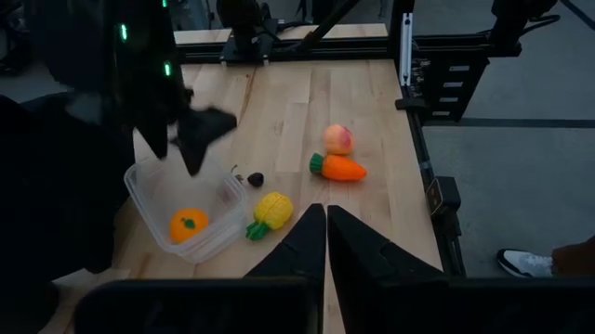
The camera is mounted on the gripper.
The carrot lies ahead of the gripper tips, along the gripper axis, by 14 inches.
Lining my fingers up with the carrot takes a sideways move of 2 inches to the right.
